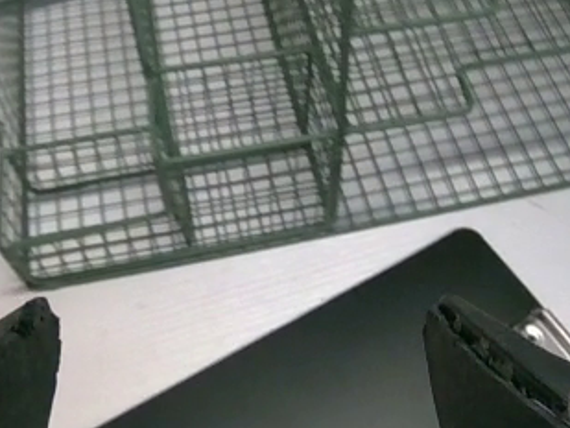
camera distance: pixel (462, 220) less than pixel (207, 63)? Yes
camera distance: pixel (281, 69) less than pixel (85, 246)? No
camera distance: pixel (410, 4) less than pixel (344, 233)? No
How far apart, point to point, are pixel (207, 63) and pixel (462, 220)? 19.6cm
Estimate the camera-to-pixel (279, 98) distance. 46.3cm
